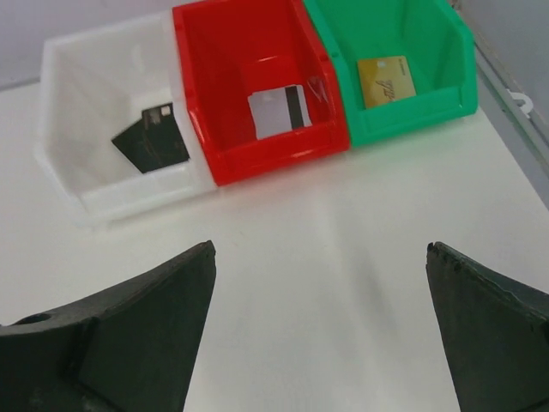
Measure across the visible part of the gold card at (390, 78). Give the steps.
Actual size ≈ 5.4 cm
Edges: (361, 84), (411, 75)
Size in pixels = √((411 − 361)² + (84 − 75)²) = 51 px
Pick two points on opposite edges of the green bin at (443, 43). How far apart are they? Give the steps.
Actual size ≈ 12.0 cm
Edges: (336, 72), (471, 33)
Size in pixels = √((471 − 336)² + (72 − 33)²) = 141 px
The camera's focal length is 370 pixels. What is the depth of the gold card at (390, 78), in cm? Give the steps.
Depth = focal length × actual size ÷ size in pixels = 370 × 5.4 ÷ 51 = 39.2 cm
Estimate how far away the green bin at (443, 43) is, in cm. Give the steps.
Depth = focal length × actual size ÷ size in pixels = 370 × 12.0 ÷ 141 = 31.5 cm
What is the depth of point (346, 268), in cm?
30.0
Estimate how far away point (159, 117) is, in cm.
38.8
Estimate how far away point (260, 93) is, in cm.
39.1
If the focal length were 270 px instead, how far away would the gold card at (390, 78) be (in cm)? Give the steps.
Depth = focal length × actual size ÷ size in pixels = 270 × 5.4 ÷ 51 = 28.6 cm
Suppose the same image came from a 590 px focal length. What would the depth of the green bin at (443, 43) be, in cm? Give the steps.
Depth = focal length × actual size ÷ size in pixels = 590 × 12.0 ÷ 141 = 50.2 cm
